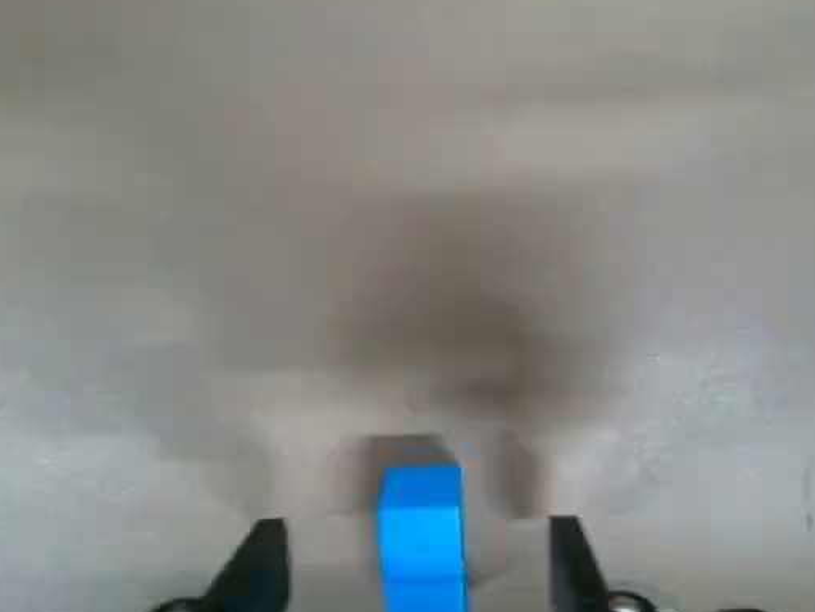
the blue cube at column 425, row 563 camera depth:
14cm.
